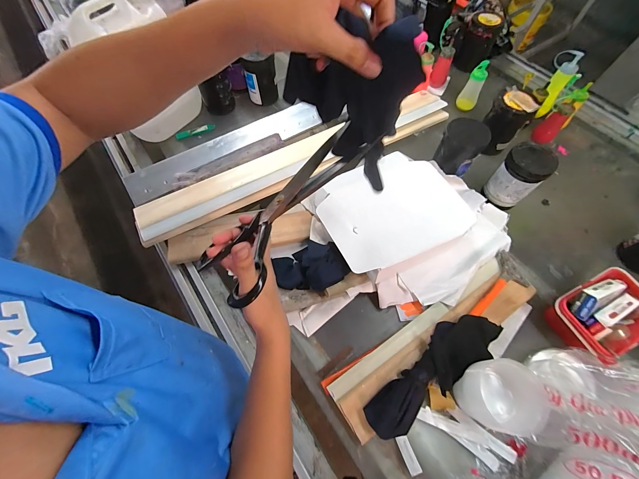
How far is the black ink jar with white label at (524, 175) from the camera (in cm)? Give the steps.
Opposite edges: (489, 201), (548, 146)
Physical size ≈ 21.3 cm
Size in the image = √((548 − 489)² + (201 − 146)²) = 81 px
Focal length ≈ 280 px
Distance from the camera = focal length × physical size / size in the image = 280 × 21.3 / 81 = 73.6 cm
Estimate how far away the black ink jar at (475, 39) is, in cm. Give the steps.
Opposite edges: (493, 13), (462, 71)
Physical size ≈ 24.4 cm
Size in the image = √((493 − 462)² + (71 − 13)²) = 66 px
Distance from the camera = focal length × physical size / size in the image = 280 × 24.4 / 66 = 103.5 cm
